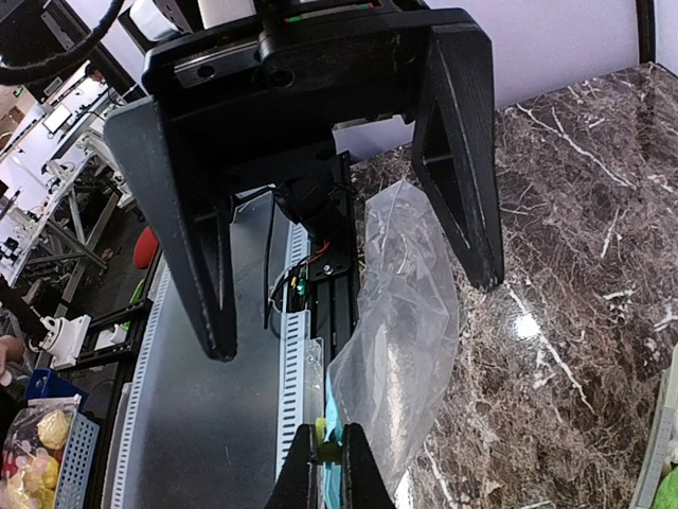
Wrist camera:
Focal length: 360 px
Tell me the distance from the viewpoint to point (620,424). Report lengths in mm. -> 247 millimeters
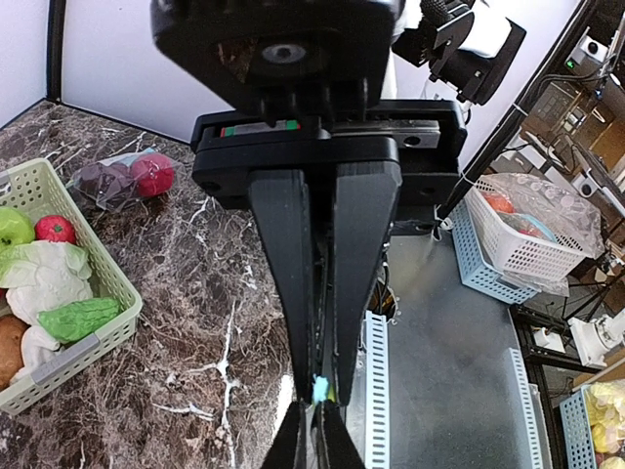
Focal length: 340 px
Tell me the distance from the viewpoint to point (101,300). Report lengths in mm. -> 310 millimeters
